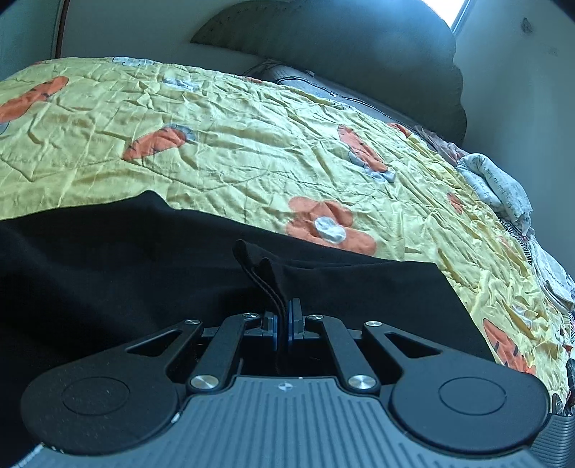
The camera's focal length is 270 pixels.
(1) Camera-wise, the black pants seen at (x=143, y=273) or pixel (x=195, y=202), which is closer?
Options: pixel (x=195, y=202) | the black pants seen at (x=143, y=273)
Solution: the black pants seen at (x=143, y=273)
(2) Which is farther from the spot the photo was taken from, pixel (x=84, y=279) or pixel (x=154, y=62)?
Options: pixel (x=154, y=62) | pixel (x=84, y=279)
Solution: pixel (x=154, y=62)
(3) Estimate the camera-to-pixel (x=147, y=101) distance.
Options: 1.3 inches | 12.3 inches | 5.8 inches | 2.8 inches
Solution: 12.3 inches
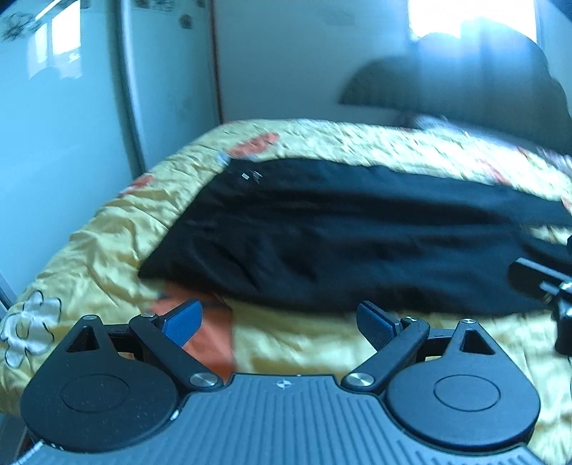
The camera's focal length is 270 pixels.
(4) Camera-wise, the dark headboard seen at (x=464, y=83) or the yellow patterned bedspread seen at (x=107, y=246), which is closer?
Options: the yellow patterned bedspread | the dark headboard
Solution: the yellow patterned bedspread
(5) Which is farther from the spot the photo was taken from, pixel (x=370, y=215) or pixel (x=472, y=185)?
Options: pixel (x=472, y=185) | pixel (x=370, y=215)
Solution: pixel (x=472, y=185)
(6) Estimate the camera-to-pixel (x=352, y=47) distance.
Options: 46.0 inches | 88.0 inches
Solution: 46.0 inches
